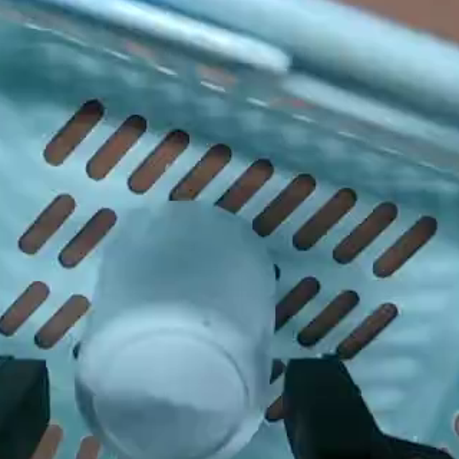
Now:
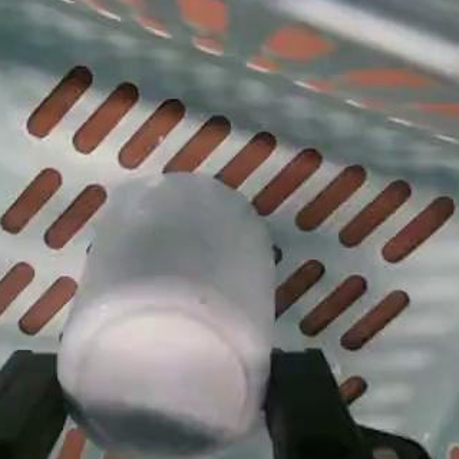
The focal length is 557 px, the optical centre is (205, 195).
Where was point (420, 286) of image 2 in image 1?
[408, 298]
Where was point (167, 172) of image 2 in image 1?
[172, 199]
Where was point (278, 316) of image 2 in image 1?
[278, 329]
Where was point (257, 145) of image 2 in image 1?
[256, 171]
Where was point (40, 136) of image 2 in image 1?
[56, 164]
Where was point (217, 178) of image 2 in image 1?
[218, 204]
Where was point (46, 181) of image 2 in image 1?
[61, 206]
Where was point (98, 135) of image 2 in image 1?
[109, 163]
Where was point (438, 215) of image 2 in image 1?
[422, 234]
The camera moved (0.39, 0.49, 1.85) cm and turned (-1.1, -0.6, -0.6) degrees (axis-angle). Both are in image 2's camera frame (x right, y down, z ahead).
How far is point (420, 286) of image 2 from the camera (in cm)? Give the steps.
In image 1: (408, 298)
Lens distortion: small
Corrected for the turn = (408, 298) rotated by (1.1, 0.6, 0.6) degrees = (413, 290)
Shift in x = 413 - 420 = -7 px, too small to triangulate
Depth by eye ~ 22.0 cm
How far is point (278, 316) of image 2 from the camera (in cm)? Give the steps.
In image 1: (278, 329)
Lens distortion: small
Corrected for the turn = (278, 329) rotated by (1.1, 0.6, 0.6) degrees = (282, 319)
Shift in x = 282 - 278 = 4 px, too small to triangulate
Depth by eye ~ 22.7 cm
